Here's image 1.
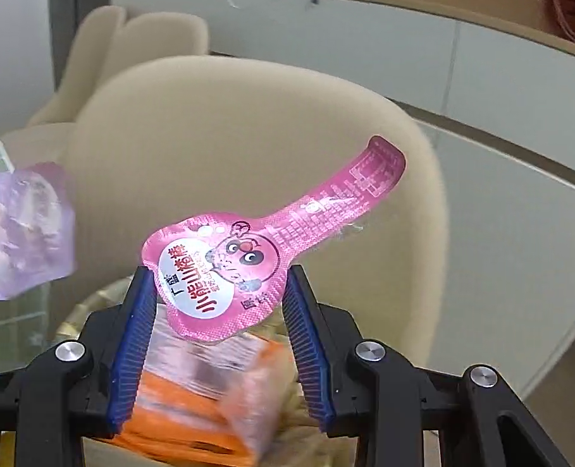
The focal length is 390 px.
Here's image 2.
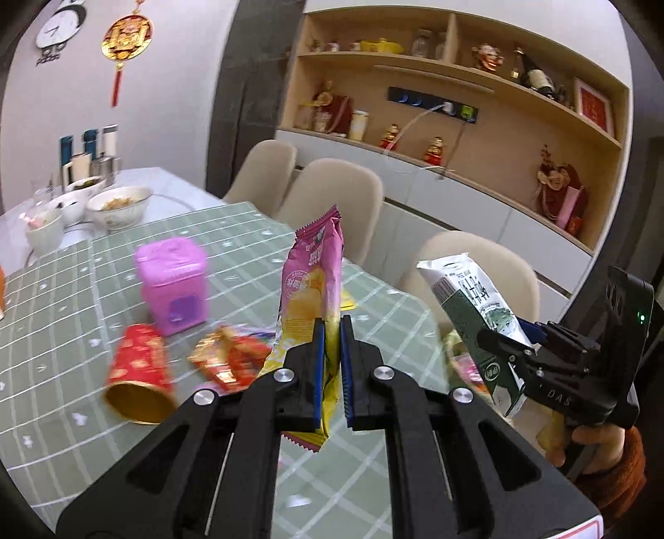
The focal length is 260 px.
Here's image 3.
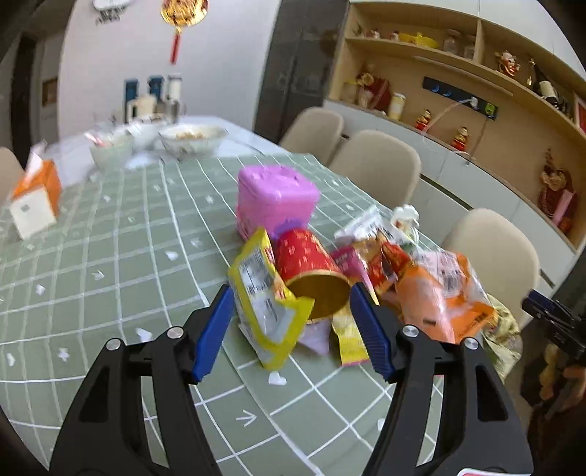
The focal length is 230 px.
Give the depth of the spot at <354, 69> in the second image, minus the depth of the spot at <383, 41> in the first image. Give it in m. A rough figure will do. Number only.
0.52
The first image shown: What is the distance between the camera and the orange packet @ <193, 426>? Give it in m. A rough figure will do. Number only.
0.24
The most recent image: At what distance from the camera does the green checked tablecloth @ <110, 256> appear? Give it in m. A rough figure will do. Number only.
0.21
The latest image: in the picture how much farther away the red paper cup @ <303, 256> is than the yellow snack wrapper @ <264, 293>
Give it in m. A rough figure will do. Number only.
0.03
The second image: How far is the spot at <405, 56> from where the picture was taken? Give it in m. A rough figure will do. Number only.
0.79
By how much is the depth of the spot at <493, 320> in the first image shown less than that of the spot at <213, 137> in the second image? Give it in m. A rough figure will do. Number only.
0.96
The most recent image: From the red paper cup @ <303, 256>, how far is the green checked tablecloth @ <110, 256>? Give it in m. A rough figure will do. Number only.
0.24
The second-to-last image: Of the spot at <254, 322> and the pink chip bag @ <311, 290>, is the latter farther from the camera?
No.
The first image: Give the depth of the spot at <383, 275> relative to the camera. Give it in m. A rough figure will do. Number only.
0.31
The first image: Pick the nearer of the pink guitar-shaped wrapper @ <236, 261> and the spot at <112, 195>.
pink guitar-shaped wrapper @ <236, 261>
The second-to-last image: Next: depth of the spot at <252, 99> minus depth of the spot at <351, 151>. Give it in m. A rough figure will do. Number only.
0.27
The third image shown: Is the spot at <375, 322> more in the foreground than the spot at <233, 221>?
Yes.
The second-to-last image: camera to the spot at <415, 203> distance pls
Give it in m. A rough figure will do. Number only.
1.00
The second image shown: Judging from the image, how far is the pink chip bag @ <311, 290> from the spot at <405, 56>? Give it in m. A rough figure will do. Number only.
1.18
